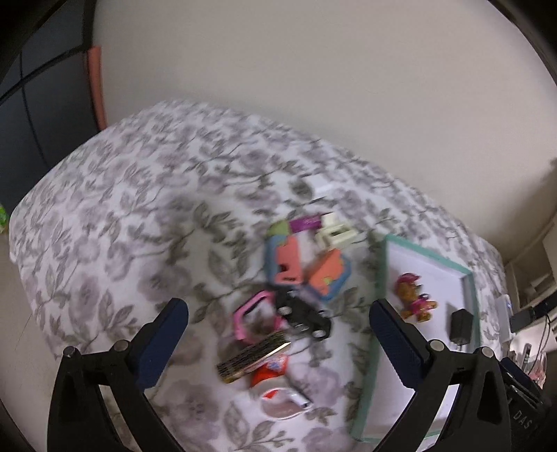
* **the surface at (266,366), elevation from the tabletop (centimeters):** 1.6
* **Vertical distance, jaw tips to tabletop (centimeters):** 11.6
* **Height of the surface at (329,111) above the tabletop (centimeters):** 7.4
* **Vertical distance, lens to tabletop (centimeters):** 24.1
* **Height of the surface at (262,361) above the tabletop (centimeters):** 2.3
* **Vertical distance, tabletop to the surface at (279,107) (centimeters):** 4.0
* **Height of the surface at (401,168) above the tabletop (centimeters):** 2.3
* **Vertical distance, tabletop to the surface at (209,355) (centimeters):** 0.0
